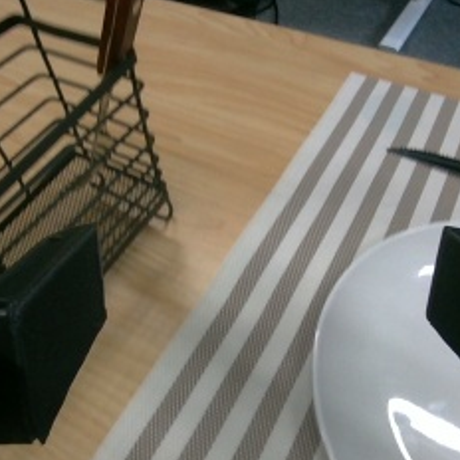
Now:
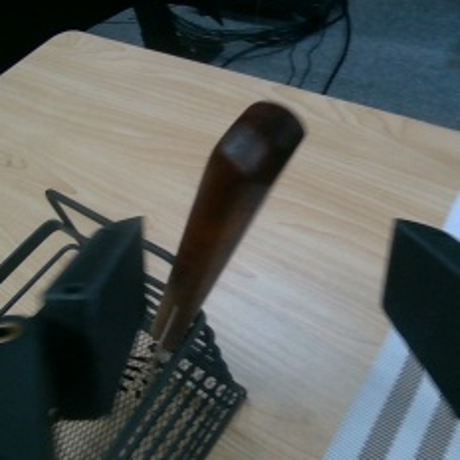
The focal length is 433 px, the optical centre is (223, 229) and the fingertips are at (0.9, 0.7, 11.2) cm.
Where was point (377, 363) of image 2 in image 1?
[284, 177]
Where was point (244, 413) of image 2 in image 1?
[172, 227]
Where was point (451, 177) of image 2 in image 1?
[339, 72]
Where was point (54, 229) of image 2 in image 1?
[14, 23]
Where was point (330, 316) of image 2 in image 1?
[240, 161]
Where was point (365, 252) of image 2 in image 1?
[270, 120]
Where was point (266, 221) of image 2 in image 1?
[193, 103]
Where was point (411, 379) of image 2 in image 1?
[313, 177]
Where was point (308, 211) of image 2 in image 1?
[227, 95]
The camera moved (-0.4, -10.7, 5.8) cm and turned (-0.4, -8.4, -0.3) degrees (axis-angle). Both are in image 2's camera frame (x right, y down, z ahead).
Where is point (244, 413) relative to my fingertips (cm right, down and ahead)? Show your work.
Same point in image 1: (172, 227)
Lens distortion: small
With the camera's turn undone = (172, 227) rotated by (0.4, 8.4, 0.3) degrees = (236, 224)
Disparity in y = 224 − 413 = -189 px
Pixels from centre = 224 − 229 = -5 px
Depth = (focal length × move down − pixels from centre × move ahead) ÷ disparity = (433 × (-10.7) − (-5) × 5.8) ÷ (-189) = (-4633.1 − (-29)) ÷ (-189) = -4604.1 ÷ (-189) = 24.4 cm
Right of the camera = (x − centre x) × depth ÷ focal length = (244 − 223) × 24.4 ÷ 433 = 1.2 cm
Down from the camera = (y − centre y) × depth ÷ focal length = (413 − 229) × 24.4 ÷ 433 = 10.4 cm
From the fingertips = (right, down, depth) − fingertips = (1.2, 10.4, 24.4) − (0.9, 0.7, 11.2) = (0.3, 9.7, 13.2) cm
Would closing now pinch that exact spot? no
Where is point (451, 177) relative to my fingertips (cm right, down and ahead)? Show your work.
Same point in image 1: (339, 72)
Lens distortion: small
With the camera's turn undone = (339, 72) rotated by (0.4, 8.4, 0.3) degrees = (412, 61)
Disparity in y = 61 − 177 = -116 px
Pixels from centre = 61 − 229 = -168 px
Depth = (focal length × move down − pixels from centre × move ahead) ÷ disparity = (433 × (-10.7) − (-168) × 5.8) ÷ (-116) = (-4633.1 − (-974.4)) ÷ (-116) = -3658.7 ÷ (-116) = 31.5 cm
Right of the camera ≈ 16.7 cm
Down from the camera ≈ -3.8 cm
From the fingertips = (right, down, depth) − fingertips = (16.7, -3.8, 31.5) − (0.9, 0.7, 11.2) = (15.8, -4.5, 20.3) cm
Would closing now pinch that exact spot? no
